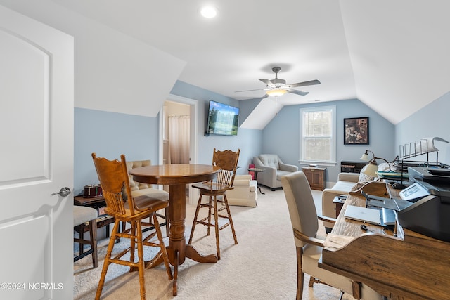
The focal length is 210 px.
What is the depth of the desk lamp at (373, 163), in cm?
207.0
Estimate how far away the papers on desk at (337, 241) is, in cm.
103.3
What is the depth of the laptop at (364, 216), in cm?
140.6
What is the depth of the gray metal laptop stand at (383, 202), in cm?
123.3
